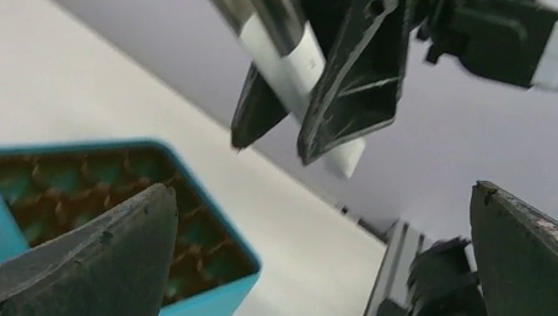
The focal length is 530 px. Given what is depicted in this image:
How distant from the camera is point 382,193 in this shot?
2.660 feet

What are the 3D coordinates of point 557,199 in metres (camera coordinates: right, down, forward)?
(0.397, 0.060, 0.726)

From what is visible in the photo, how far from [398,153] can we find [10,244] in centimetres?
54.2

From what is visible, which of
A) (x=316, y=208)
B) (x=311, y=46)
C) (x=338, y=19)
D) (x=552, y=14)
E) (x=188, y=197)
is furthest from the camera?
(x=316, y=208)

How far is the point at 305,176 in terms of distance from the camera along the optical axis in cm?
83.9

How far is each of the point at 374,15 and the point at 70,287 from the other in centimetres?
19.2

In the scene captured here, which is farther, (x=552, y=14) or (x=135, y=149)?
(x=135, y=149)

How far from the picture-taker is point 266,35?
0.667ft

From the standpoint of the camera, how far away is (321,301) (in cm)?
57.4

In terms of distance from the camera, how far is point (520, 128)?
709mm

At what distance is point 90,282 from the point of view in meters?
0.10

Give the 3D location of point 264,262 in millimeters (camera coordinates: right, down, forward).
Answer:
(-13, 111, 580)

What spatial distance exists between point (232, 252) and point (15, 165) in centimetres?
19.0

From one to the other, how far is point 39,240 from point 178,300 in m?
0.11

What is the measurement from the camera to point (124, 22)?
865mm

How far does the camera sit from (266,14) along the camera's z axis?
19.3 cm

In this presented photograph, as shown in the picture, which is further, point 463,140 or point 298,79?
point 463,140

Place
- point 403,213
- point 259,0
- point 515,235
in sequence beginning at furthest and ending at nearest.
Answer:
point 403,213
point 259,0
point 515,235

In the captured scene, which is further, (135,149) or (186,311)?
(135,149)

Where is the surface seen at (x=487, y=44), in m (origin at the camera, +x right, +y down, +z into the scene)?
(0.136, -0.074, 0.331)

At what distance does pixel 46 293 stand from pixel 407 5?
0.715 feet

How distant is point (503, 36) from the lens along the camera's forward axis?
1.074 ft

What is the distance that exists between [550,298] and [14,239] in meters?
0.37
